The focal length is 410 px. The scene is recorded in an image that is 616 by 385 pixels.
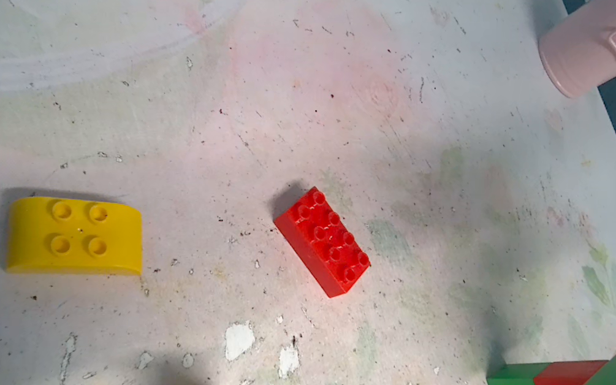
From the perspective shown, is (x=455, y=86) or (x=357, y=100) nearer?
(x=357, y=100)

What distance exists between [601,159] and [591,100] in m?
0.09

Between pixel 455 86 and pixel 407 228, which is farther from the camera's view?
pixel 455 86

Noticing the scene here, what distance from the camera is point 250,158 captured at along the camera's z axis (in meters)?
0.28

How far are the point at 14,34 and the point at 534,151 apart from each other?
49.0 centimetres

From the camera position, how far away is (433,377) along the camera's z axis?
302 millimetres

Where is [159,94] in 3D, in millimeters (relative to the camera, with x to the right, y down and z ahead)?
(-96, -57, 264)

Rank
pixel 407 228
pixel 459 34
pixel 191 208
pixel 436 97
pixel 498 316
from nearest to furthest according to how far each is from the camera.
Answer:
pixel 191 208 < pixel 407 228 < pixel 498 316 < pixel 436 97 < pixel 459 34

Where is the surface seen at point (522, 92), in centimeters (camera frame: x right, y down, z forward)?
(24.8, -10.5, 51.5)

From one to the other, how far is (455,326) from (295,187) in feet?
0.55

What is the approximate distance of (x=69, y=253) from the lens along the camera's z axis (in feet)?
0.61

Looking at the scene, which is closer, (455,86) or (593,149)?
(455,86)

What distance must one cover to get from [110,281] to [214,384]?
78 mm

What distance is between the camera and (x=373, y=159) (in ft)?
1.13

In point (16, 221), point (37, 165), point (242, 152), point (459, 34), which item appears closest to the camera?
point (16, 221)

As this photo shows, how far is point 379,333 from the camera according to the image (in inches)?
11.40

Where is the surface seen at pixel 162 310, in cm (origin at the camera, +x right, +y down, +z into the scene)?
(-8.2, 6.2, 21.9)

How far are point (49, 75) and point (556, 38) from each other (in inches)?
22.57

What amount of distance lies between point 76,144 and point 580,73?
57.8 cm

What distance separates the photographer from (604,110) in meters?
0.63

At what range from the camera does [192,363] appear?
21.7cm

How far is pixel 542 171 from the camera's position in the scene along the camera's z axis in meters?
0.48

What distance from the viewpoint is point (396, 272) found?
317 millimetres
